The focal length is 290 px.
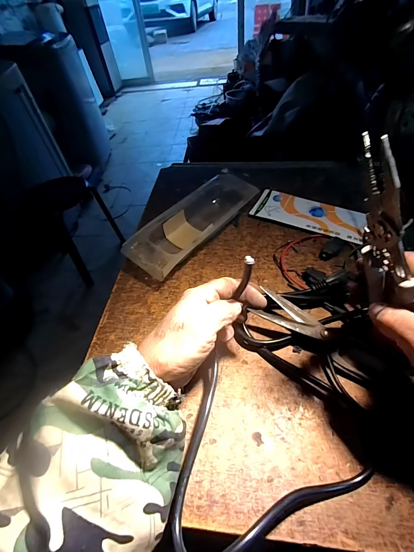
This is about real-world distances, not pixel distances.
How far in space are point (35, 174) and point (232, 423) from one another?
170.9 cm

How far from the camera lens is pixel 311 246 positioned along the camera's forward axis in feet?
1.51

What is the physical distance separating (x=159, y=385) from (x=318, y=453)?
174 mm

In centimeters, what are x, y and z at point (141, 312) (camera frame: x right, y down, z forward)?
(-8.9, 5.0, 39.5)

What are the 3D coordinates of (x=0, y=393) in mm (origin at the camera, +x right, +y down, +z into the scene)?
(-877, 498, 1242)

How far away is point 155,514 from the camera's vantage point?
0.23 meters

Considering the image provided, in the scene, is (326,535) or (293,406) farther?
(293,406)

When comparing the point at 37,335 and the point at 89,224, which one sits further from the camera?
the point at 89,224

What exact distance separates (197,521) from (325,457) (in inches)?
5.14

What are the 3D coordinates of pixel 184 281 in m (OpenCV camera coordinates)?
(-0.034, 0.007, 0.429)

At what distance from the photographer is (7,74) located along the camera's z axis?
4.596 feet

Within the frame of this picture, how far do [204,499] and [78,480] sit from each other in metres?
0.12

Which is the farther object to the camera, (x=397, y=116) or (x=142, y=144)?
(x=142, y=144)

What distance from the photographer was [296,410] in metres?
0.31

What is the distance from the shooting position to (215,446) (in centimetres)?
28.9

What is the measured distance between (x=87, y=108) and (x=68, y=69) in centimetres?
25.8

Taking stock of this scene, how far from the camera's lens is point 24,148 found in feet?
4.82

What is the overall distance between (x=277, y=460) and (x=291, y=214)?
37.6 centimetres

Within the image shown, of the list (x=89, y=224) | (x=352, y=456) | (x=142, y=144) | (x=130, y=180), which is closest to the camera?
(x=352, y=456)

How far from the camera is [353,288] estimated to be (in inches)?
11.76

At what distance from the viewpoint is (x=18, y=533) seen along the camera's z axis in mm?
192

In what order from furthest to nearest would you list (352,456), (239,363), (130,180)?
(130,180) > (239,363) > (352,456)

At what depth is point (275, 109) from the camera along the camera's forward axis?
168.6 centimetres
